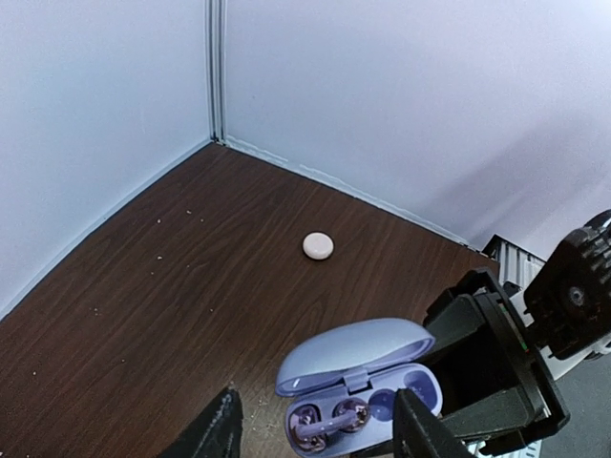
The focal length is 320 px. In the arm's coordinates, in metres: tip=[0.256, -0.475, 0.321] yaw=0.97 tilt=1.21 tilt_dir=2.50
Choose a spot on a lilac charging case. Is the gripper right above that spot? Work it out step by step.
Lilac charging case: at (361, 360)
Spot straight below the gripper: (311, 418)
Error right in the picture ≈ 0.015 m
Error up in the picture ≈ 0.017 m
Picture right, in the arm's axes = (cos(yaw), sin(yaw)) = (cos(0.97), sin(0.97)) = (0.565, 0.825)
Picture up, in the arm's axes = (-sin(yaw), cos(yaw)) = (-0.825, 0.565)
Move = error right · picture right + error up · picture up = 0.015 · (0.565, 0.825) + 0.017 · (-0.825, 0.565) = (-0.006, 0.022) m
Goal = tip + move = (0.256, -0.475) + (-0.006, 0.022) = (0.250, -0.453) m
Length of the move = √((-0.006)² + 0.022²) = 0.023 m
Lined up (within 0.02 m)? 0.023 ≥ 0.02, so no
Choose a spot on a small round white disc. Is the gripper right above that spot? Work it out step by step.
Small round white disc: at (317, 243)
Spot straight below the gripper: (311, 418)
Error right in the picture ≈ 0.029 m
Error up in the picture ≈ 0.338 m
Picture right, in the arm's axes = (cos(yaw), sin(yaw)) = (cos(0.97), sin(0.97)) = (0.565, 0.825)
Picture up, in the arm's axes = (-sin(yaw), cos(yaw)) = (-0.825, 0.565)
Move = error right · picture right + error up · picture up = 0.029 · (0.565, 0.825) + 0.338 · (-0.825, 0.565) = (-0.262, 0.215) m
Goal = tip + move = (0.256, -0.475) + (-0.262, 0.215) = (-0.006, -0.260) m
Length of the move = √((-0.262)² + 0.215²) = 0.339 m
Lined up (within 0.02 m)? 0.339 ≥ 0.02, so no
